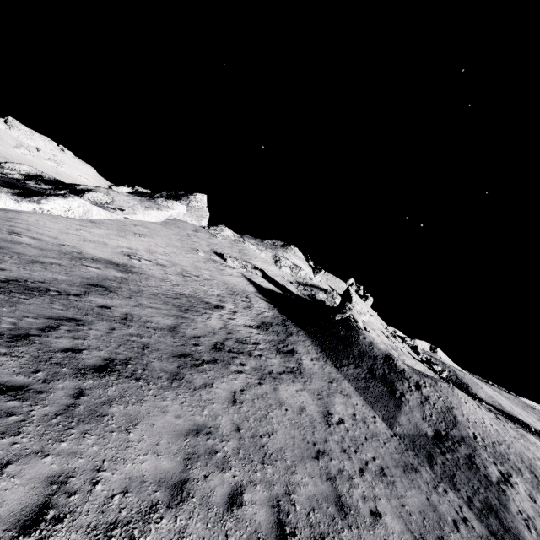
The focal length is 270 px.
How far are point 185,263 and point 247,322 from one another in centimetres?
898

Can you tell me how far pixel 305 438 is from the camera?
8.80 m

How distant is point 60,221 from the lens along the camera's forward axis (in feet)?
61.3

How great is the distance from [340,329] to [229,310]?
1000 cm

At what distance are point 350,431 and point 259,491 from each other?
20.3 ft

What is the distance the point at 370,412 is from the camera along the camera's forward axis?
13.5 m

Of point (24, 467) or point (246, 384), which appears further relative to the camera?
point (246, 384)

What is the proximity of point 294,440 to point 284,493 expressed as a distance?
2.28m

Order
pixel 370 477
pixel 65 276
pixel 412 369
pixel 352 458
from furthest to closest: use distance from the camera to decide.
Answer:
1. pixel 412 369
2. pixel 65 276
3. pixel 352 458
4. pixel 370 477

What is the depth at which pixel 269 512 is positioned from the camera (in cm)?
552

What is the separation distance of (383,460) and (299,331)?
1180cm

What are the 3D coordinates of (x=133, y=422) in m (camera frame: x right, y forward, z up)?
(-3.06, 6.06, -3.42)

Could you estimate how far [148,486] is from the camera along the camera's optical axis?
4824 millimetres

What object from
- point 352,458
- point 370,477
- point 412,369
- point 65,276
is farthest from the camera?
point 412,369

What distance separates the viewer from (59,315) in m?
9.01

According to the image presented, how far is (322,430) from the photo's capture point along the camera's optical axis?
983 cm

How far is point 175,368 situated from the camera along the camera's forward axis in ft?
30.7

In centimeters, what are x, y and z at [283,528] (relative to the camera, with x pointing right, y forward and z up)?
(26, 531, -508)

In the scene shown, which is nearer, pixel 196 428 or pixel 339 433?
pixel 196 428

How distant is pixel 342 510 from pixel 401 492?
321cm

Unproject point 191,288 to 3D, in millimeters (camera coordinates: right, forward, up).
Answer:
(-5750, 19891, -1336)

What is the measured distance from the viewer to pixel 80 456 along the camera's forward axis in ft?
15.5

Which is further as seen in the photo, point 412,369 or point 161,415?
point 412,369
